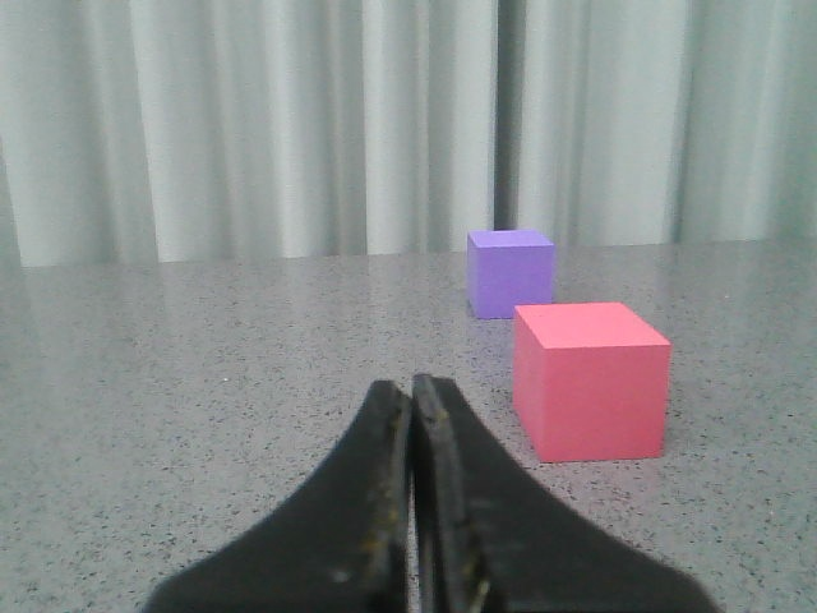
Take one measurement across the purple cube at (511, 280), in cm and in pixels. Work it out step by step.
Real size ≈ 7.5 cm
Edge pixels: (511, 230), (511, 317)
Apparent size = 317 - 230 = 87 px
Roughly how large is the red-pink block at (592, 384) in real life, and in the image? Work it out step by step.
Real size ≈ 8.3 cm
Edge pixels: (592, 303), (592, 459)
Apparent size = 459 - 303 = 156 px
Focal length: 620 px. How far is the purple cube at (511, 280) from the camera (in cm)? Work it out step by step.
Distance = focal length · real size / apparent size = 620 · 7.5 / 87 = 53.4 cm
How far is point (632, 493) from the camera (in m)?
0.285
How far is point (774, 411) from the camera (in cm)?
35.4
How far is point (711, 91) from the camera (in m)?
0.730
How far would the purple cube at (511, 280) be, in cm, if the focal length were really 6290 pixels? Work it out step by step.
Distance = focal length · real size / apparent size = 6290 · 7.5 / 87 = 542.2 cm
